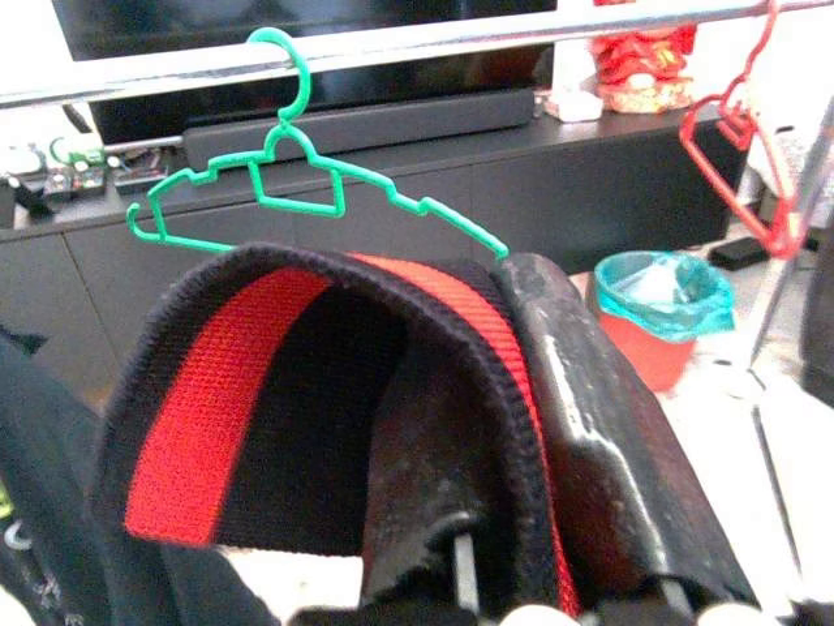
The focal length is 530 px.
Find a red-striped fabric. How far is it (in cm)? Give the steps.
Pixel: (189, 453)
Edge pixels: (175, 381), (251, 416)
Span in the image = √((251 - 175)² + (416 - 381)²) = 84 px
Physical span ≈ 1.3 cm
Distance from the camera = focal length × physical span / span in the image = 530 × 1.3 / 84 = 8.2 cm
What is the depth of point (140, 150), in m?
1.064
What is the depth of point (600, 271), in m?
1.167
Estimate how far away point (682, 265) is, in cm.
118.0
